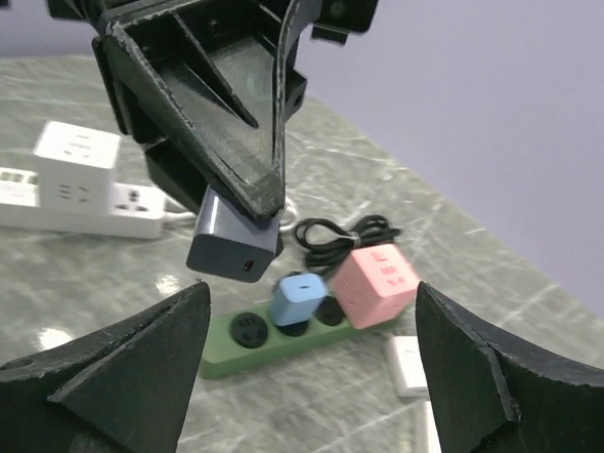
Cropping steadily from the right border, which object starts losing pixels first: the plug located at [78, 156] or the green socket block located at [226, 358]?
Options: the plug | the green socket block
the green socket block
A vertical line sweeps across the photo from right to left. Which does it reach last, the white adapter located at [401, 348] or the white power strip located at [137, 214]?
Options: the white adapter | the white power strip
the white power strip
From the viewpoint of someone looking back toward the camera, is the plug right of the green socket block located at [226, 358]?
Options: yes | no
yes
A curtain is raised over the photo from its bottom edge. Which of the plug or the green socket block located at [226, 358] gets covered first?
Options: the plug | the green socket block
the green socket block
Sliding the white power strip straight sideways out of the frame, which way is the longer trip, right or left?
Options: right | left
right
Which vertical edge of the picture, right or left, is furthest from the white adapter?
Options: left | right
left
